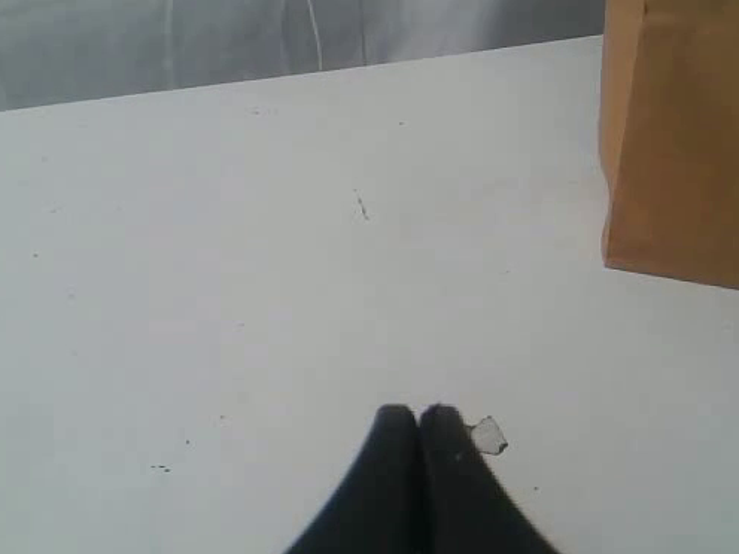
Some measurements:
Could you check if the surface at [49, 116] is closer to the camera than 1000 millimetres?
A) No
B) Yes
B
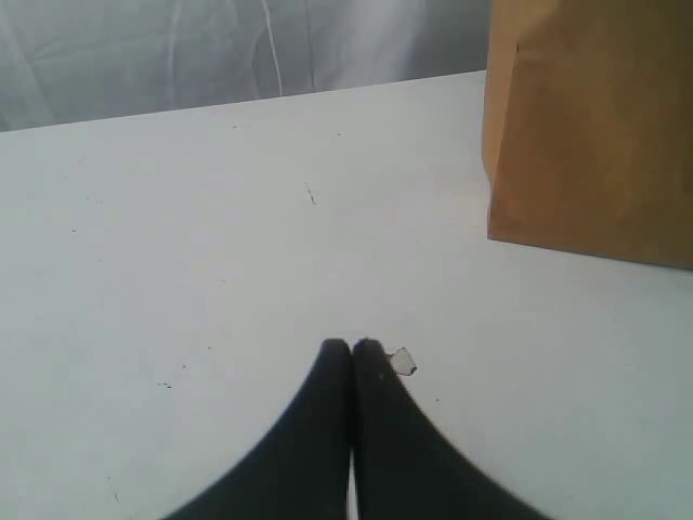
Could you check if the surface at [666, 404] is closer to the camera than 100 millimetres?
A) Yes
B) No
B
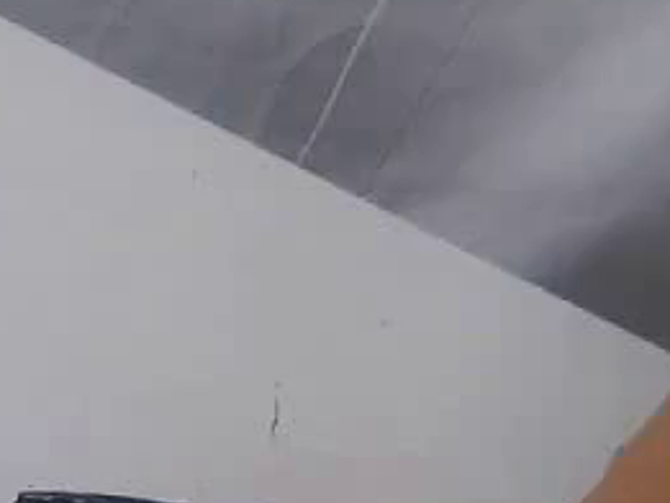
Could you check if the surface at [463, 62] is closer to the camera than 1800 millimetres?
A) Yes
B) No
A
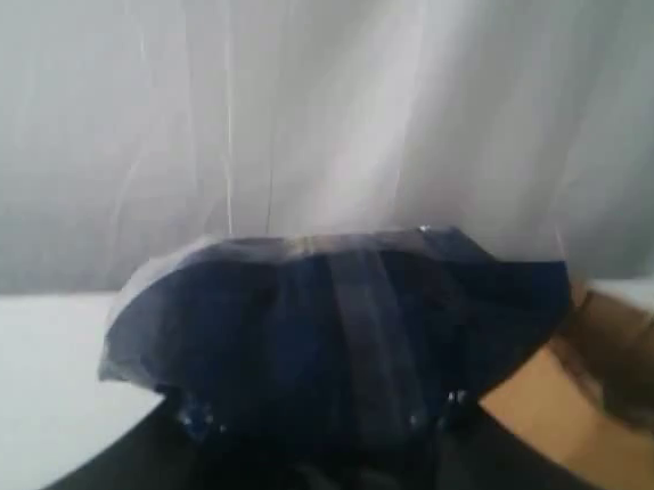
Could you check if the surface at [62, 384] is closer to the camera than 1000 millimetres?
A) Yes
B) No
A
